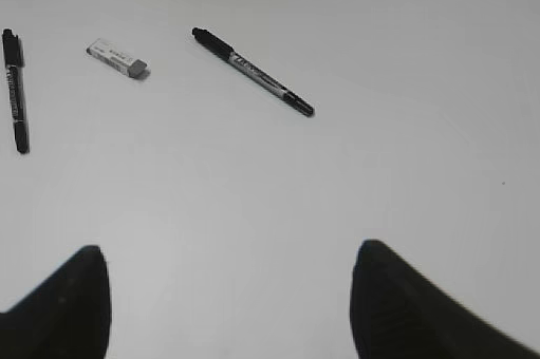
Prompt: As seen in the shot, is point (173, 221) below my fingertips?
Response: no

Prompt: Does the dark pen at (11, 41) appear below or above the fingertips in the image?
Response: above

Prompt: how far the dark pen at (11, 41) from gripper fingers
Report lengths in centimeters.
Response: 42.8

